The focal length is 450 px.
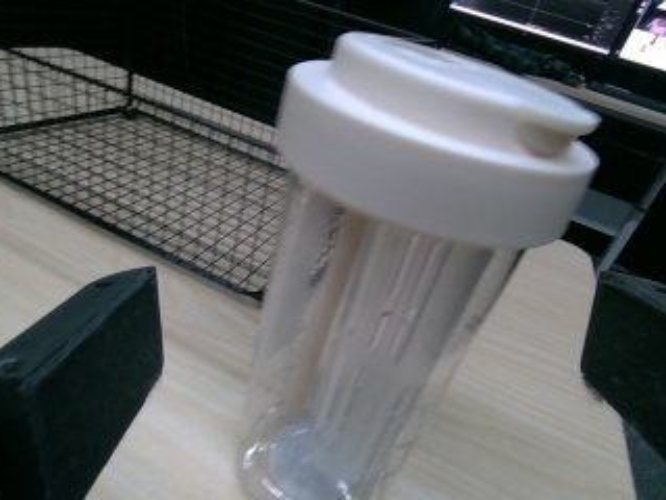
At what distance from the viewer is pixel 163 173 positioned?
1.336 ft

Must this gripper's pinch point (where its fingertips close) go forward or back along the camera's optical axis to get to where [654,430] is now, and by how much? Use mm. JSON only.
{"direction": "back", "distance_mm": 39}

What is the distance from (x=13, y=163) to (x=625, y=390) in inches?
17.00

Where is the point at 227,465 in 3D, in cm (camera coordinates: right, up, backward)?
(-4.7, -9.5, -19.9)

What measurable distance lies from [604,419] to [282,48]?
5.479ft

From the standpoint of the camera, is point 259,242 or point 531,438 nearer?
point 531,438

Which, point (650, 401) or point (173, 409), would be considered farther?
point (173, 409)

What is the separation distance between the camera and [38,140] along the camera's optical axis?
0.41 m

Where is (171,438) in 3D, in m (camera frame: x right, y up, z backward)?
(-0.073, -0.085, -0.203)

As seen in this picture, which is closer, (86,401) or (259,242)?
(86,401)

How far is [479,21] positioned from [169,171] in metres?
1.70

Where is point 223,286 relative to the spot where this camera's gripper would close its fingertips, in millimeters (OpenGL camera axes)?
(-77, -17, -176)

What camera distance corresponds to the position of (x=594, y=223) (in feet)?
5.72

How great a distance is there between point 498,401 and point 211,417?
17.2cm

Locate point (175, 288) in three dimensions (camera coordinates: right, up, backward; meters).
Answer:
(-0.101, -0.025, -0.288)

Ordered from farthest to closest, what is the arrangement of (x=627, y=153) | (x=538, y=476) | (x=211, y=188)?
1. (x=627, y=153)
2. (x=211, y=188)
3. (x=538, y=476)

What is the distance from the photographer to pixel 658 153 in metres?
1.71

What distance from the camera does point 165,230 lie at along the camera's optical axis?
338 millimetres

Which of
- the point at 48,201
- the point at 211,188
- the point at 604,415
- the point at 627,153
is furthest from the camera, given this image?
the point at 627,153

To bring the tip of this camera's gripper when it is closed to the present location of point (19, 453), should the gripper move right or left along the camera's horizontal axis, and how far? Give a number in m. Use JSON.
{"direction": "left", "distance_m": 0.046}

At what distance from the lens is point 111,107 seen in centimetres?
52.3

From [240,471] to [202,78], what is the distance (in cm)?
183.4

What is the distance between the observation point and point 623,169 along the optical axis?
1.77 meters

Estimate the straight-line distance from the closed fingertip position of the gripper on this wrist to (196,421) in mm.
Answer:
145

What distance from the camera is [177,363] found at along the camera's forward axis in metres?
0.24

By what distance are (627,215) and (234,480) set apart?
199.2 cm

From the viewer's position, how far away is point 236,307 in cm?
28.7
